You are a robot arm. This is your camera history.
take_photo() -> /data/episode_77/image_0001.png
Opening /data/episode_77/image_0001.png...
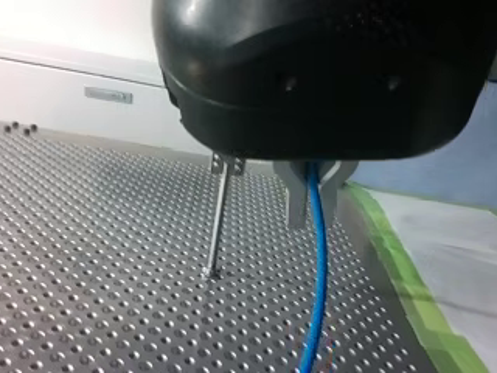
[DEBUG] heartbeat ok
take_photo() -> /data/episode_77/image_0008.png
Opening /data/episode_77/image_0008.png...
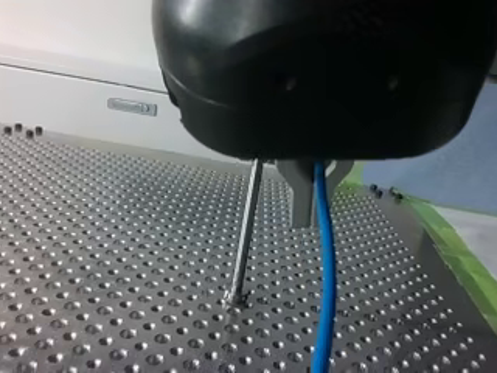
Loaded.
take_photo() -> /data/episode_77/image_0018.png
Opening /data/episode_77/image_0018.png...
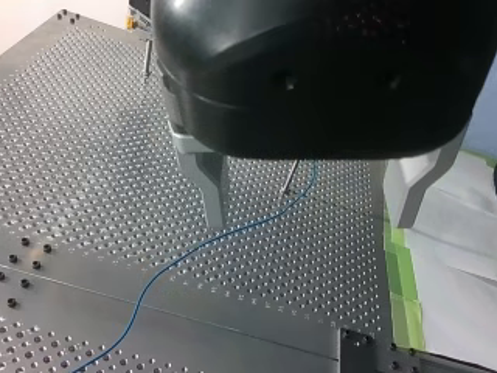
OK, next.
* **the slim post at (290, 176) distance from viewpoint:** 85.4 cm
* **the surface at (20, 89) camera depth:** 88.7 cm
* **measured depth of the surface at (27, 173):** 74.1 cm
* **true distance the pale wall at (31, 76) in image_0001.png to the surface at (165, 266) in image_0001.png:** 93.1 cm
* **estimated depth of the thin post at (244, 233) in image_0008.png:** 32.0 cm
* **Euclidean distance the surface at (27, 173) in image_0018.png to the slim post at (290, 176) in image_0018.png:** 42.9 cm
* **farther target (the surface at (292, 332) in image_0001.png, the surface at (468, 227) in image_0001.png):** the surface at (468, 227) in image_0001.png
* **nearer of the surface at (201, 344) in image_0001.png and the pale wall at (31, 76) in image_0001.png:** the surface at (201, 344) in image_0001.png
